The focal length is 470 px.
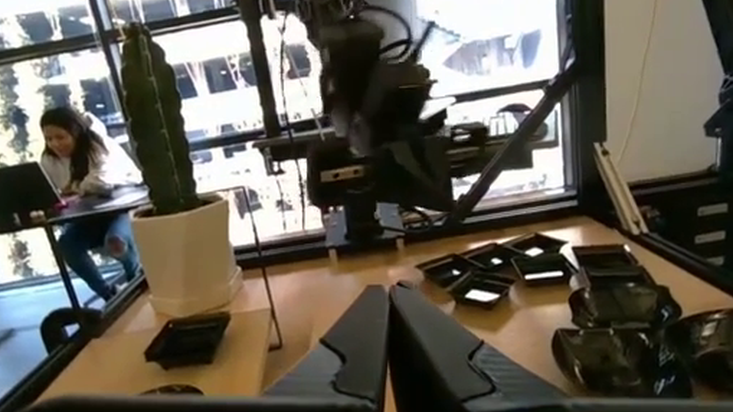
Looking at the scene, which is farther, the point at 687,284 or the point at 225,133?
the point at 225,133

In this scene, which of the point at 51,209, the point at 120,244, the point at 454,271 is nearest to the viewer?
the point at 454,271

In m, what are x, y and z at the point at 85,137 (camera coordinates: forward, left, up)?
(2.396, 1.484, 0.361)

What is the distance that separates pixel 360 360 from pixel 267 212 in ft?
10.93

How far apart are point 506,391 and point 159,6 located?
3.59 meters

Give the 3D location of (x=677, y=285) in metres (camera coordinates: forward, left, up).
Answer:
(0.506, -0.331, -0.086)

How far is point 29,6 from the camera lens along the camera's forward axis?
297.0 cm

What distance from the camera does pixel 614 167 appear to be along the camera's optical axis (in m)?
0.70

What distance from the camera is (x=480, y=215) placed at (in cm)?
78.5

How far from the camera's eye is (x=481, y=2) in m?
3.25

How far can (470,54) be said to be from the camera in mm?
3323

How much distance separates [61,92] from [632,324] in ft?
11.94

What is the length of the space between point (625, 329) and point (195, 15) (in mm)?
3338

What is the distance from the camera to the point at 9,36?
299.5 cm

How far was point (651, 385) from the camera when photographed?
1.106 ft

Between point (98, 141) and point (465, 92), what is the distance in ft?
7.82

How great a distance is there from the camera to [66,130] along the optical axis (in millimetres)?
2315

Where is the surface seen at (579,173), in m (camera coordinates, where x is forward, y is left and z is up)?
(0.745, -0.333, 0.050)

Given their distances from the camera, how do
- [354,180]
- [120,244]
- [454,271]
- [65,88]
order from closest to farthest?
[354,180], [454,271], [120,244], [65,88]

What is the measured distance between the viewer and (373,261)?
0.71 m

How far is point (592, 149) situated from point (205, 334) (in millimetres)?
616

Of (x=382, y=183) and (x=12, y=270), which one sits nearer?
(x=382, y=183)

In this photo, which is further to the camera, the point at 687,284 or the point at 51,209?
the point at 51,209
